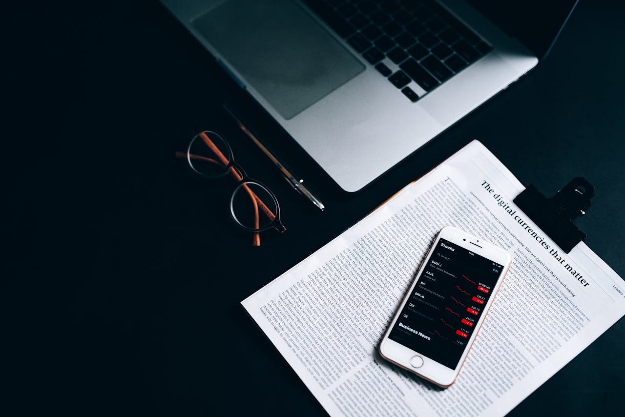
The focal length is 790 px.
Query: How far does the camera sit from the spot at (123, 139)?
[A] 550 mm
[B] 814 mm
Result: B
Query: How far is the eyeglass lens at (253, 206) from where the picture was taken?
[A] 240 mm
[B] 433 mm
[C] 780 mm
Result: C
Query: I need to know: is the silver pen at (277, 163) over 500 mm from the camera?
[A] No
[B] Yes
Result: B
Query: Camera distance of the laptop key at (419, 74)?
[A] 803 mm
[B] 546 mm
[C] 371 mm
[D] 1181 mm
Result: A
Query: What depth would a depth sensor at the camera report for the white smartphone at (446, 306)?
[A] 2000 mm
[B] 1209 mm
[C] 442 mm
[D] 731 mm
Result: D
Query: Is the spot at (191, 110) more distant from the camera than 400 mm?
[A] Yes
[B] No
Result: A
